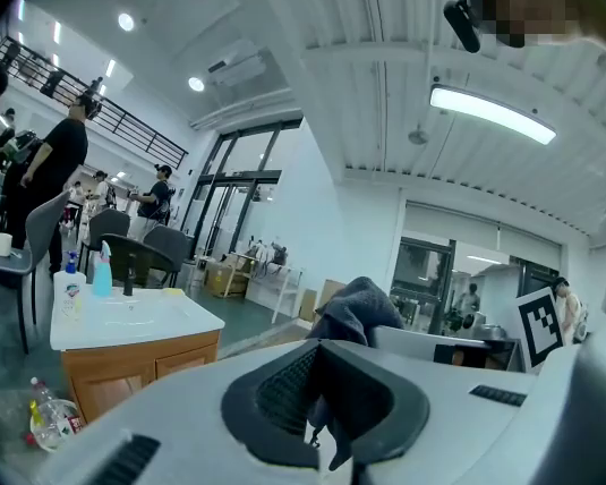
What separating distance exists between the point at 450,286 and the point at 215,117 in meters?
7.82

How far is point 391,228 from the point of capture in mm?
2479

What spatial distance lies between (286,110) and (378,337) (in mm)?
5298

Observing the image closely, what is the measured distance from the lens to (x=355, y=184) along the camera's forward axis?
2.87 metres

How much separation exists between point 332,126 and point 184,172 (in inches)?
220.31

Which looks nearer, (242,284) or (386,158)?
(386,158)

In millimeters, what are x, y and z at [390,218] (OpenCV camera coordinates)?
(1380, -406, 2523)

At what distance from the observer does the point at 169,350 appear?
44.6 cm

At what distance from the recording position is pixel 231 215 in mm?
4279

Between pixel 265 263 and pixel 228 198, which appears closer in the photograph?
pixel 265 263

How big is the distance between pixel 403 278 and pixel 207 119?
7.48m

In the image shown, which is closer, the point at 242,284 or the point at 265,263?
the point at 265,263

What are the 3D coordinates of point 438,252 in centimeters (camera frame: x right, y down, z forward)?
(223.6, 12.6, 233.8)

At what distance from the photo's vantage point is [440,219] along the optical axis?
238.7 centimetres

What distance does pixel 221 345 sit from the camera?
1221 mm

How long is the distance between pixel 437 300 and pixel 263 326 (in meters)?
2.63

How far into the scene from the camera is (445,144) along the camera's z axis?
5.124 ft

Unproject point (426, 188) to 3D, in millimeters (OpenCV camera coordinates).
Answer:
(1937, -894, 2292)

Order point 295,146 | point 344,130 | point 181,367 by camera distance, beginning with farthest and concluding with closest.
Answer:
1. point 295,146
2. point 344,130
3. point 181,367

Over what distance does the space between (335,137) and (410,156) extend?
110.2cm

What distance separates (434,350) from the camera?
96 mm

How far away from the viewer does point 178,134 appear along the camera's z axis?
498.1 cm

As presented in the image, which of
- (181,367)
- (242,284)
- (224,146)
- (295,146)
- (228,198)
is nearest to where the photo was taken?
(181,367)
